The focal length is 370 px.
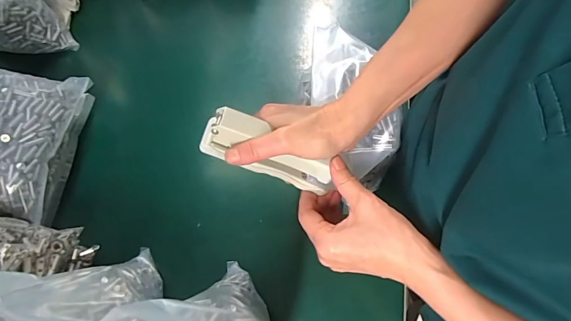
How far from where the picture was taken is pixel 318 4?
556 millimetres

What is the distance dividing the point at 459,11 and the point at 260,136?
0.175 metres

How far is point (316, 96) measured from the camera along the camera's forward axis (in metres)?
0.386

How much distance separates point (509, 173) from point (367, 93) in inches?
5.22

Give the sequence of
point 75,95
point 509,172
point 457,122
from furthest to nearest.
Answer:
point 75,95, point 457,122, point 509,172

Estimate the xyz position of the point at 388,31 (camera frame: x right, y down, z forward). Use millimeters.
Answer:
(148, -184, 534)

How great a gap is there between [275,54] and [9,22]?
34.9cm

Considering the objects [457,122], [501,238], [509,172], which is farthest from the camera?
[457,122]

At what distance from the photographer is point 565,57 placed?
0.143 m

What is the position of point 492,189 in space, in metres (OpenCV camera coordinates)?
(0.113, 0.016, 0.204)

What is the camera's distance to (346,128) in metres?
0.303

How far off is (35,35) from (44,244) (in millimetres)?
321

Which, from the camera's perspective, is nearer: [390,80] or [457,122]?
[457,122]

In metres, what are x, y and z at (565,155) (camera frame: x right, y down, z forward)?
(0.111, -0.002, 0.148)

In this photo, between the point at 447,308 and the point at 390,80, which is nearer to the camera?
the point at 447,308

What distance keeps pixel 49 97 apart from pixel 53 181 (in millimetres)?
101

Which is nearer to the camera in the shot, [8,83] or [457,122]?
[457,122]

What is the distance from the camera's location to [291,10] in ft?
1.831

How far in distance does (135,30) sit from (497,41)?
0.619 m

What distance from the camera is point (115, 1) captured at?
0.625 meters

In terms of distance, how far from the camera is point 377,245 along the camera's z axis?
11.22 inches

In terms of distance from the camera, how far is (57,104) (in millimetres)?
434

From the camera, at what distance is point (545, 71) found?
0.153 m
